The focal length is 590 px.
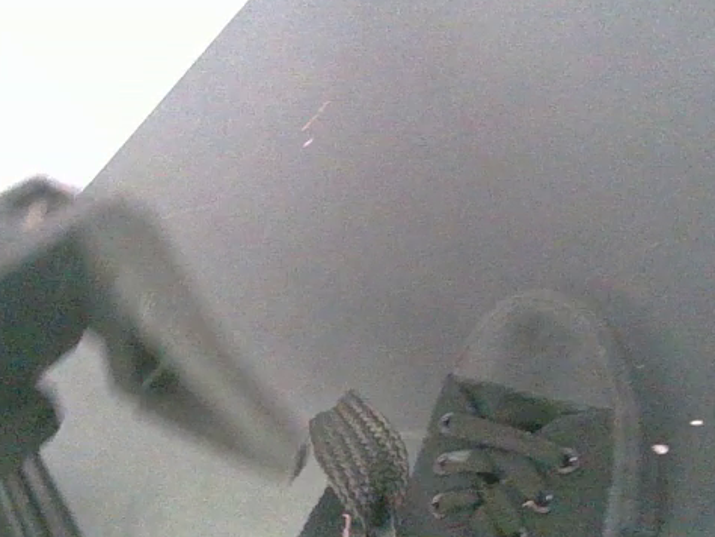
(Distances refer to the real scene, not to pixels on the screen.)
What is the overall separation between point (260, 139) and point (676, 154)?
327 mm

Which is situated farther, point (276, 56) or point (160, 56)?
point (160, 56)

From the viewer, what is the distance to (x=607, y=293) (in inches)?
10.99

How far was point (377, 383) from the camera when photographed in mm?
315

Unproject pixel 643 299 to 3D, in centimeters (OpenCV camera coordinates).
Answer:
(13.1, 1.4, 26.8)

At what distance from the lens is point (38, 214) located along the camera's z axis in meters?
0.152

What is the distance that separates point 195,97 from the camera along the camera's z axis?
624mm

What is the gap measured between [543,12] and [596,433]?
31.5 cm

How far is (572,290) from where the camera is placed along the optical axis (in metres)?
0.289

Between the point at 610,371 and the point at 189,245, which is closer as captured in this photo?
the point at 610,371

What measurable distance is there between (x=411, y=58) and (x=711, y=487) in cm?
36.1

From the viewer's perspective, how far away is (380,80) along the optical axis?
46.9 cm

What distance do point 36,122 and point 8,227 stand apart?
596 mm

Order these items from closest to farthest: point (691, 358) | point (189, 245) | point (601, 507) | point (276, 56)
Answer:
1. point (601, 507)
2. point (691, 358)
3. point (189, 245)
4. point (276, 56)

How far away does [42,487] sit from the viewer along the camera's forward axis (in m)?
0.406

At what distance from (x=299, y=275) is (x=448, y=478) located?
20.1 centimetres

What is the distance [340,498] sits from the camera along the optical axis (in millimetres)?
79

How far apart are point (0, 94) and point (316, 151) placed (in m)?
0.392

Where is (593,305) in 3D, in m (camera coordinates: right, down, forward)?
(0.112, 0.018, 0.279)

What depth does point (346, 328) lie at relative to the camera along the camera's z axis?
1.140 ft

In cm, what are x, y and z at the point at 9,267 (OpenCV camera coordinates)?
(-7.9, 0.0, 13.3)

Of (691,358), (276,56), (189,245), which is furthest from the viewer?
(276,56)

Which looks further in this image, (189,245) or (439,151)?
(189,245)
